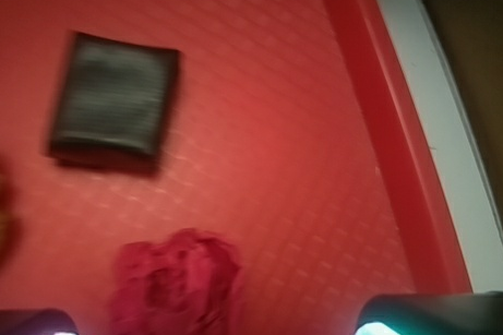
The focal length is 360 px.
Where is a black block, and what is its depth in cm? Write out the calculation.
Position in the image: (115, 97)
Endpoints: (59, 97), (168, 117)
Size in pixels = √((168 − 59)² + (117 − 97)²) = 111 px
Real size ≈ 4.0 cm
Distance = focal length × real size ÷ size in pixels = 360 × 4.0 ÷ 111 = 13.0 cm
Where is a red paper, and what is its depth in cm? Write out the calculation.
Position in the image: (175, 297)
Endpoints: (115, 288), (231, 308)
Size in pixels = √((231 − 115)² + (308 − 288)²) = 118 px
Real size ≈ 3.8 cm
Distance = focal length × real size ÷ size in pixels = 360 × 3.8 ÷ 118 = 11.6 cm
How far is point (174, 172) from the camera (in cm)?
15.1
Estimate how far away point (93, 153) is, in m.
0.13
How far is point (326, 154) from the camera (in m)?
0.16
